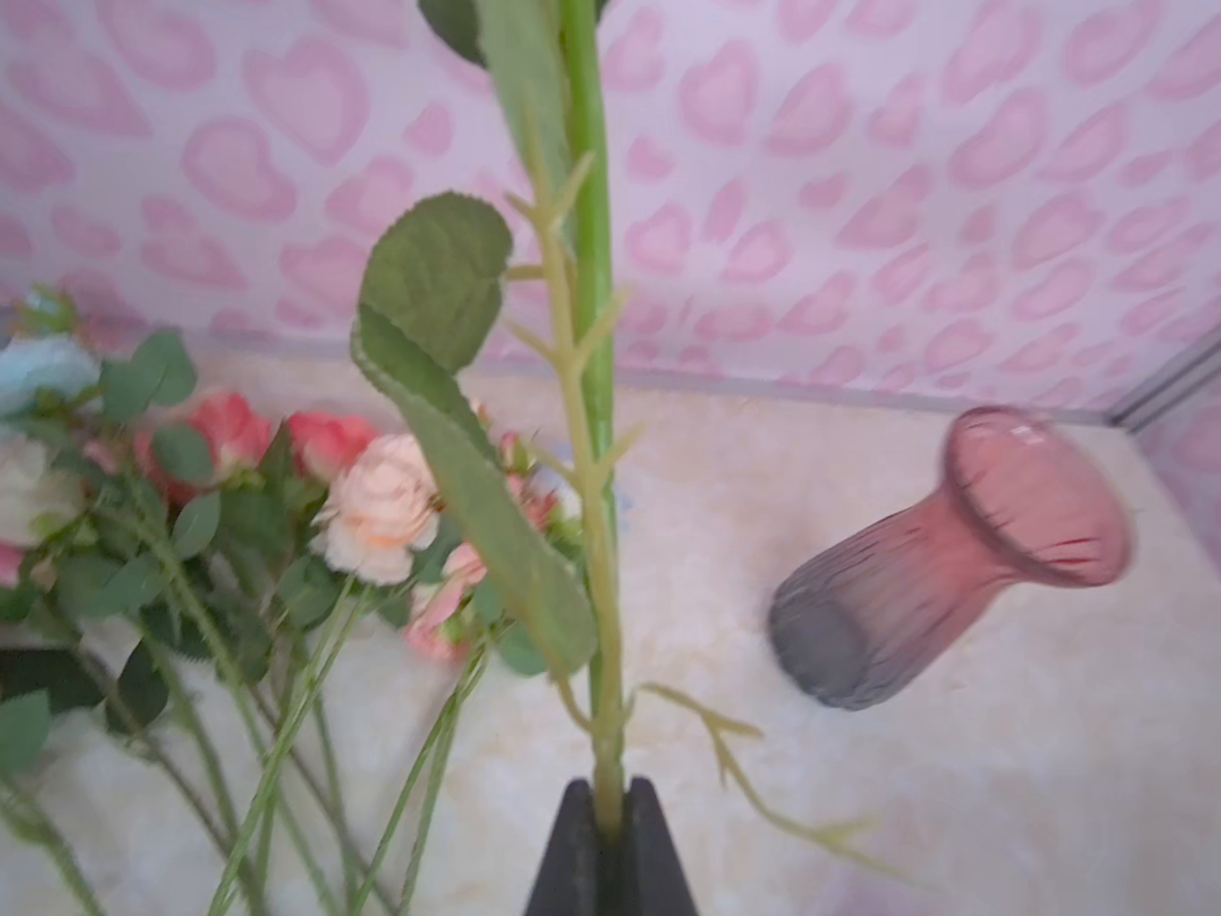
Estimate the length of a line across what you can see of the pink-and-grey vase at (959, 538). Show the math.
Real span ≈ 22.7 cm
Opposite edges: (768, 637), (1099, 466)
Span in pixels = √((1099 - 768)² + (637 - 466)²) = 373 px
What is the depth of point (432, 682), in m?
0.391
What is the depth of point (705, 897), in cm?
36.4
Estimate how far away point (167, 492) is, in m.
0.377
